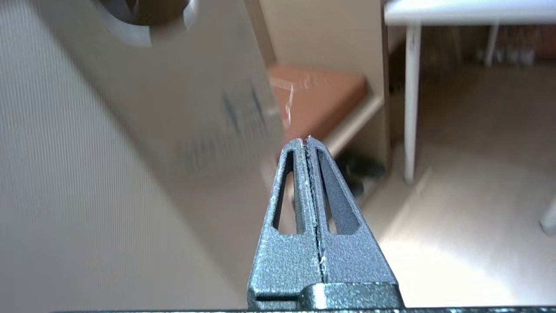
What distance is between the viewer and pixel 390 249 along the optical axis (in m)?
1.02

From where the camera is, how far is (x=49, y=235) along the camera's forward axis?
20.0 centimetres

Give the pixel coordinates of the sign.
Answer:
(195, 100)

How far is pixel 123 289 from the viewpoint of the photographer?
254 mm

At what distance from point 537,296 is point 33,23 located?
1.20m

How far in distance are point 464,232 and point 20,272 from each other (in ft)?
3.86

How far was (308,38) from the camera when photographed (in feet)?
3.29

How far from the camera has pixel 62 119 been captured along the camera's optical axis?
0.18 meters

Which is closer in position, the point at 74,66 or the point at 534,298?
the point at 74,66

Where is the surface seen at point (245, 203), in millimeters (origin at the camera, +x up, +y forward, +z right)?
(-48, 323, -39)

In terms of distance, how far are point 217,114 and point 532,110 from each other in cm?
166.5

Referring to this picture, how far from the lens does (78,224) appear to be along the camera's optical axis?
21.0 cm

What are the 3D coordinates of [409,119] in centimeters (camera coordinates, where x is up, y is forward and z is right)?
(15.2, 99.6, 46.3)

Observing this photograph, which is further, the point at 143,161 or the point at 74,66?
the point at 143,161

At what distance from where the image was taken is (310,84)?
3.367ft

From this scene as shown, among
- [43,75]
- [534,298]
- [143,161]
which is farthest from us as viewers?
[534,298]

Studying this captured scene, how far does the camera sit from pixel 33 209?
0.19 m

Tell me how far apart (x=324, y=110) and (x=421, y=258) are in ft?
2.03
